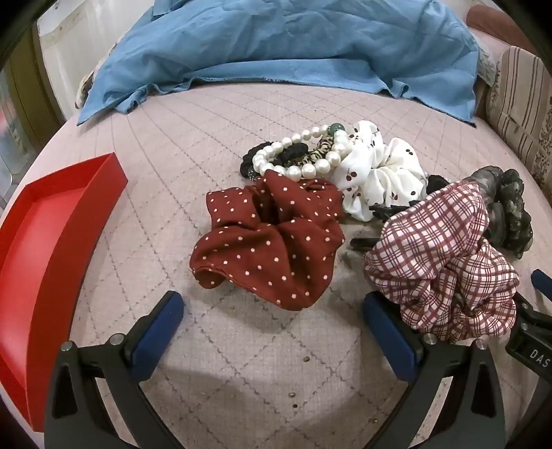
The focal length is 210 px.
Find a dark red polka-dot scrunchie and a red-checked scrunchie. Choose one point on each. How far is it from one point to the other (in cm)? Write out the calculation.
Dark red polka-dot scrunchie: pixel (269, 238), depth ≈ 8.0 cm
Red-checked scrunchie: pixel (445, 263), depth ≈ 6.3 cm
Offset across the image ≈ 7.1 cm
Depth offset = 8.0 − 6.3 = 1.7 cm
Straight-line distance = √(offset across the image² + depth offset²) = √(7.1² + 1.7²) = 7.3 cm
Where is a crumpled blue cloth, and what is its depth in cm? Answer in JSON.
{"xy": [276, 51], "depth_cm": 29.3}
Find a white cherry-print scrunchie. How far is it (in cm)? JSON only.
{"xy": [376, 172], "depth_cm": 11.7}
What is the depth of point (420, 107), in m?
0.27
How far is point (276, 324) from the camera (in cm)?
9.7
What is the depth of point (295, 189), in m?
0.09
